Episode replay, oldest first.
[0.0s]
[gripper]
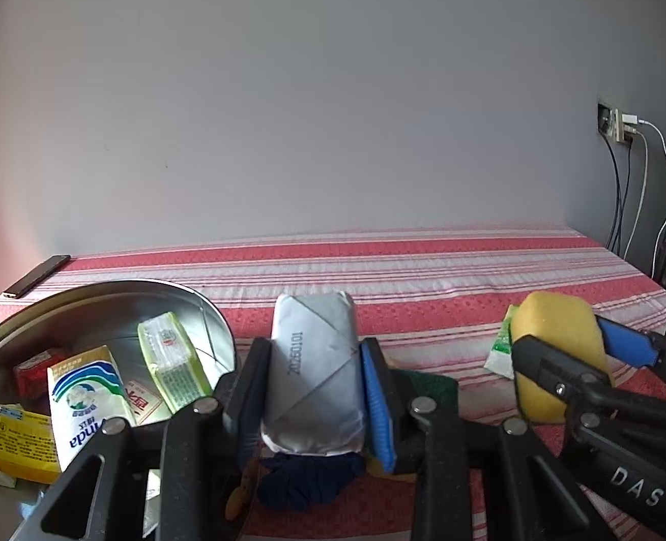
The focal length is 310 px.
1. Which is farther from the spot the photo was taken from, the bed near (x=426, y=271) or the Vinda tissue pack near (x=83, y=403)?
The bed is farther.
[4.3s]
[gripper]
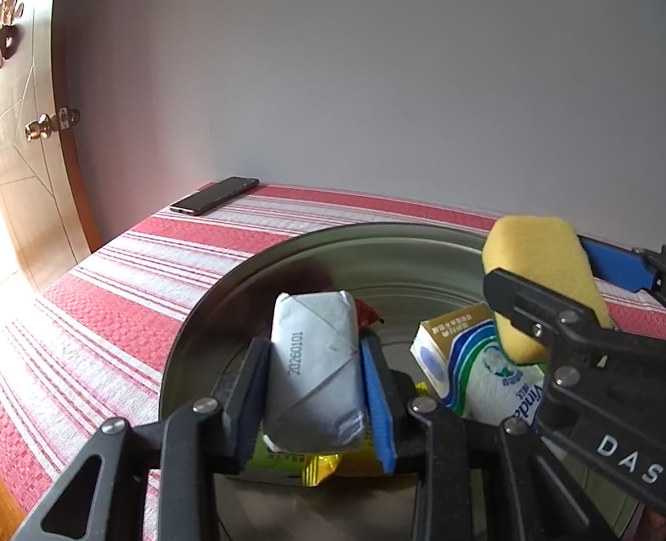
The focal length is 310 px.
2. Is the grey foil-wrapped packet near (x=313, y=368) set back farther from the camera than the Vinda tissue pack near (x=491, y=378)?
No.
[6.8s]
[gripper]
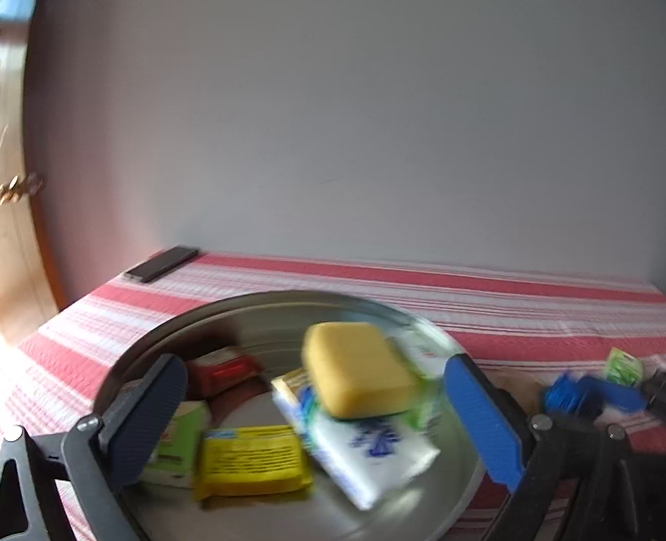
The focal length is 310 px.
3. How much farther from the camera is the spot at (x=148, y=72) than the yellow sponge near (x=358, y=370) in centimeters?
Estimated 29.4 cm.
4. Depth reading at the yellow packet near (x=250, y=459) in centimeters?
Its depth is about 17.1 cm.
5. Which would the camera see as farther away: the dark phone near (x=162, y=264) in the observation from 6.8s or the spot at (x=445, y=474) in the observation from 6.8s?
That's the dark phone near (x=162, y=264) in the observation from 6.8s.
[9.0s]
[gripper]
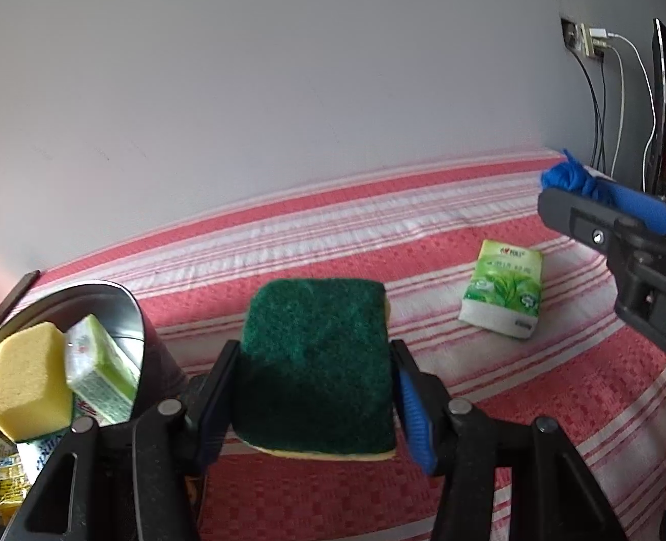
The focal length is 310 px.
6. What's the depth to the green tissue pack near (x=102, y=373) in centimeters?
Depth: 10.4 cm.
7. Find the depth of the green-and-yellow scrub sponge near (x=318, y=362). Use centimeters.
Somewhere near 9.7 cm.
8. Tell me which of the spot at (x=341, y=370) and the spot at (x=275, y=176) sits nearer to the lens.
The spot at (x=341, y=370) is in front.
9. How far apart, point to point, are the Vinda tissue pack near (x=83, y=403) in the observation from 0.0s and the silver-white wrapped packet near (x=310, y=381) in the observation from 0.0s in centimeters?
About 13.4 cm, straight-line.
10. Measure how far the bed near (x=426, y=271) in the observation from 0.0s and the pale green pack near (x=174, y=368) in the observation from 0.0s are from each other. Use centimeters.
I get 30.8 cm.
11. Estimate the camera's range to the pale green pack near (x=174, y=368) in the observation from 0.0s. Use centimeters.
Its depth is about 12.7 cm.
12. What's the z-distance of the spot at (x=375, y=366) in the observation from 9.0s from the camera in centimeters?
Approximately 9.6 cm.
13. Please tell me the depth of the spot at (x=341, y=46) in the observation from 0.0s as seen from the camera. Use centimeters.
About 37.2 cm from the camera.
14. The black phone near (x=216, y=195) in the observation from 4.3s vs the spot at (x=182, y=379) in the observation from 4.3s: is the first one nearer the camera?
No.
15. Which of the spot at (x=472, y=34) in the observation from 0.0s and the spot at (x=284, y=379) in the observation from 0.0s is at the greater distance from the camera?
Looks like the spot at (x=472, y=34) in the observation from 0.0s.
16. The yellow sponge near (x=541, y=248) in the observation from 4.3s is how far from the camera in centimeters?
Approximately 11.8 cm.
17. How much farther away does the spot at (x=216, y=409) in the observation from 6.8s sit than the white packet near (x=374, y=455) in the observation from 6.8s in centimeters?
The gap is 7.8 cm.
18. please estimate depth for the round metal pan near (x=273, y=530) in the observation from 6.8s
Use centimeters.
It's about 14.1 cm away.
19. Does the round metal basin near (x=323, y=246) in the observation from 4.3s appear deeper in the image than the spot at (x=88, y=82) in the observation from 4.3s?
No.
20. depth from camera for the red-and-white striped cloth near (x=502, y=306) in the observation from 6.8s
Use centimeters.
The red-and-white striped cloth near (x=502, y=306) in the observation from 6.8s sits about 40.6 cm away.
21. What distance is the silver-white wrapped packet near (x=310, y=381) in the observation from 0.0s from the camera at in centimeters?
Maybe 9.9 cm.
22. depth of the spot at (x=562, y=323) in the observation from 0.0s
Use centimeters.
Around 12.0 cm.
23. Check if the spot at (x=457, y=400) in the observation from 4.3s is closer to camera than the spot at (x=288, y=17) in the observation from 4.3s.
Yes.
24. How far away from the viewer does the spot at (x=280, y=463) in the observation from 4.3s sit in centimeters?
The depth is 11.7 cm.
